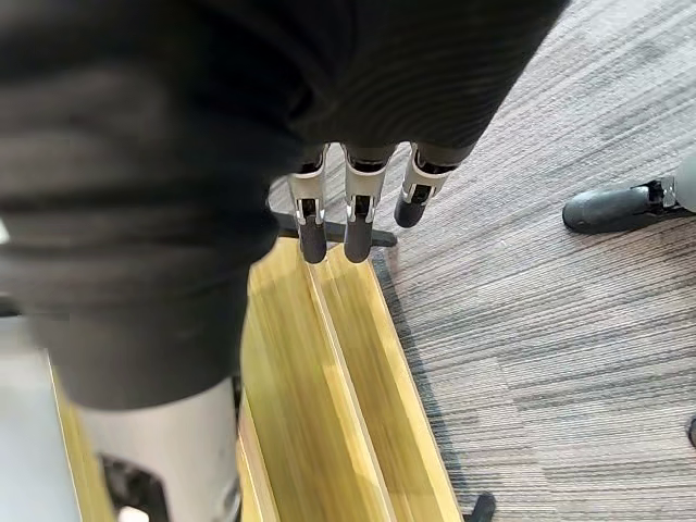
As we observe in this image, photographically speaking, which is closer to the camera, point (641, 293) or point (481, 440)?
point (641, 293)

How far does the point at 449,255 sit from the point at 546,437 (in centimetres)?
33.6

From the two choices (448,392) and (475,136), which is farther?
(448,392)

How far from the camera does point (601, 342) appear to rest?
48.1cm

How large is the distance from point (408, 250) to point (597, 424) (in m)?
0.40

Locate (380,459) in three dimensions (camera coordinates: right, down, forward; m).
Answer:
(0.076, 0.334, 0.591)

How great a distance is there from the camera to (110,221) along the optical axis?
42mm

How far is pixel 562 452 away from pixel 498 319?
226 millimetres

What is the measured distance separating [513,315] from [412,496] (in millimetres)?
350

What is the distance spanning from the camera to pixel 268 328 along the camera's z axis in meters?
0.44

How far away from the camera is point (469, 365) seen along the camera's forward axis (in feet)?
1.96

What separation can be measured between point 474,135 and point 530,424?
1.987ft

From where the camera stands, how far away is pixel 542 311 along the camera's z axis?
0.52 meters

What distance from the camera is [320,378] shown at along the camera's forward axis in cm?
45.1

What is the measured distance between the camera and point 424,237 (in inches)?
24.87

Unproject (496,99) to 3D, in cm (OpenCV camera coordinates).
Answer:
(3.5, -3.9, 7.3)

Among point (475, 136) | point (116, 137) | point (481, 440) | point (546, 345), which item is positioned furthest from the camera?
point (481, 440)

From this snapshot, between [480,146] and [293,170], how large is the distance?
1.947 ft

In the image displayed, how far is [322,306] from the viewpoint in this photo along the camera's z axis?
1.559ft

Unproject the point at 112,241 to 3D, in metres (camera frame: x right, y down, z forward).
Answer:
(-0.030, -0.004, 0.043)

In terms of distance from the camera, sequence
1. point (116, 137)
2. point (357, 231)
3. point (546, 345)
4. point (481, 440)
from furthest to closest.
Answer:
point (481, 440)
point (546, 345)
point (357, 231)
point (116, 137)

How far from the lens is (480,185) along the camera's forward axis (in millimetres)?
567

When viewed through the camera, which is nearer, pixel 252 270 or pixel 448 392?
pixel 252 270
